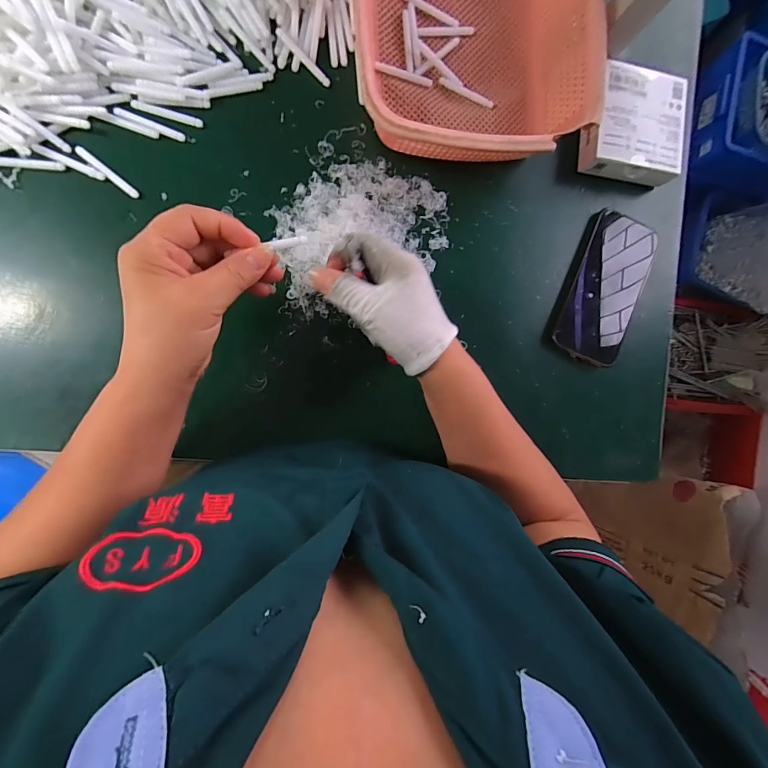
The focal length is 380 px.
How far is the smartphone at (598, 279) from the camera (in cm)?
40.1
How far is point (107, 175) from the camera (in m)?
0.329
